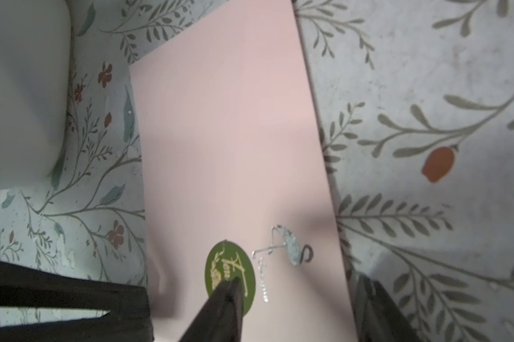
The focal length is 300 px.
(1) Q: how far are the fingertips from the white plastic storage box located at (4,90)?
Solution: 8.1 inches
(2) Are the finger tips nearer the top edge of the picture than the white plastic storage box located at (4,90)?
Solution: no
